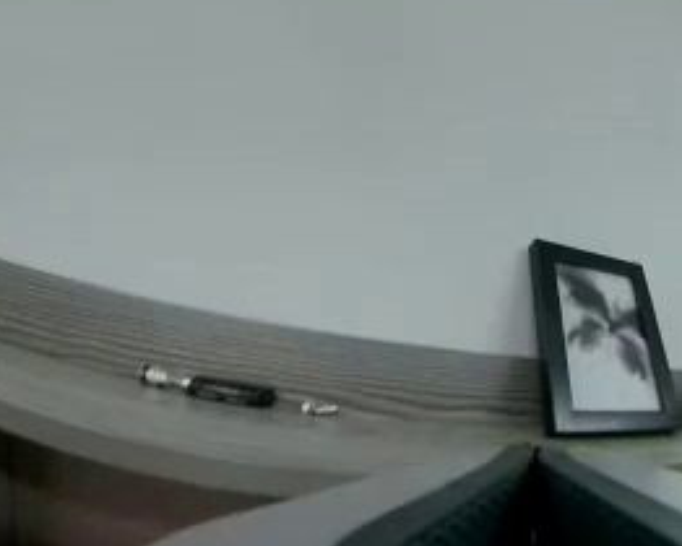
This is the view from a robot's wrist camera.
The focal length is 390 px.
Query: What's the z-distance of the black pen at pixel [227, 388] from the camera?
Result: about 0.253 m
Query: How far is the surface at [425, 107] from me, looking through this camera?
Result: about 0.306 m
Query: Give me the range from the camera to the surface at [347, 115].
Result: about 0.304 m
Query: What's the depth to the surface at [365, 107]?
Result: about 0.306 m
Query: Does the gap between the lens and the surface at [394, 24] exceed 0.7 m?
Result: nope
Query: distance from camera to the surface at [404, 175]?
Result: about 0.295 m
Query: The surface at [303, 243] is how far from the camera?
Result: about 0.286 m
